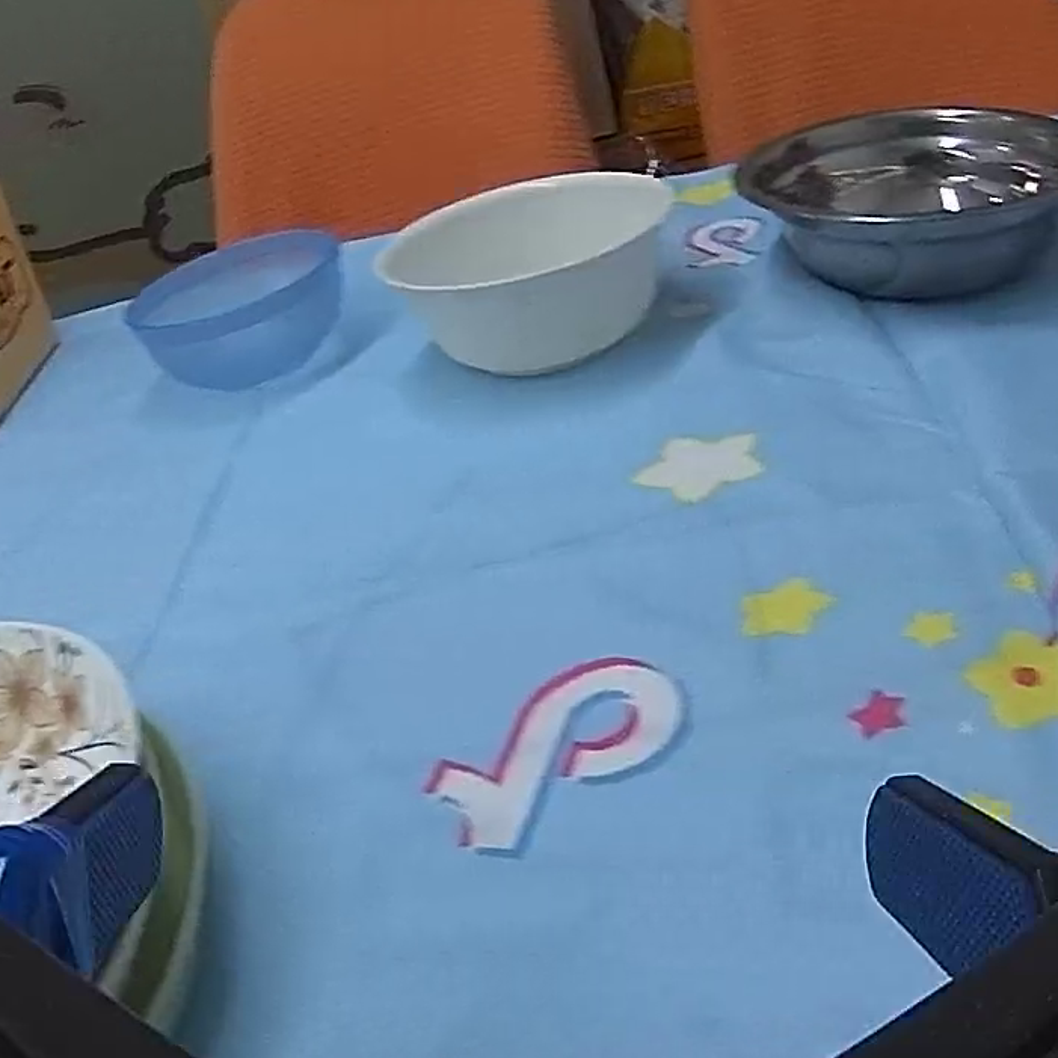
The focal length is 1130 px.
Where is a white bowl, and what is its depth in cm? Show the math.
Pixel: (565, 282)
Opposite edges: (418, 313), (657, 238)
Apparent size = sqrt((657 - 418)**2 + (313 - 238)**2) = 250 px
True size ~ 8.8 cm
Depth = focal length * true size / apparent size = 1130 * 8.8 / 250 = 39.8 cm
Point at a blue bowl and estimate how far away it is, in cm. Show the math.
Pixel: (237, 316)
Opposite edges: (149, 352), (340, 276)
Apparent size = sqrt((340 - 149)**2 + (352 - 276)**2) = 206 px
True size ~ 8.6 cm
Depth = focal length * true size / apparent size = 1130 * 8.6 / 206 = 47.2 cm
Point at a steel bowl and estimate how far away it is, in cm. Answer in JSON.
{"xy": [858, 228], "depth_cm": 36.7}
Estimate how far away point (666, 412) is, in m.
0.37
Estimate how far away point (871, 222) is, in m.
0.36
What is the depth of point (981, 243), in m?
0.36
